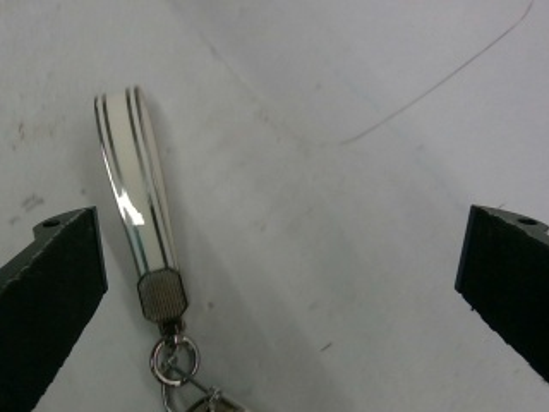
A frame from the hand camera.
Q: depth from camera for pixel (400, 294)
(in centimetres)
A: 14.4 centimetres
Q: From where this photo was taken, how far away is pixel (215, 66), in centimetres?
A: 16.2 centimetres
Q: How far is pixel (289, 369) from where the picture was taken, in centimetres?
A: 13.4 centimetres
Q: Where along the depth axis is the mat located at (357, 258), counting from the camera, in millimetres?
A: 146 millimetres
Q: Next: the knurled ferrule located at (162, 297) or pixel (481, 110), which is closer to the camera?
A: the knurled ferrule located at (162, 297)
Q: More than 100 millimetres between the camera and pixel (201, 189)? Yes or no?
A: yes
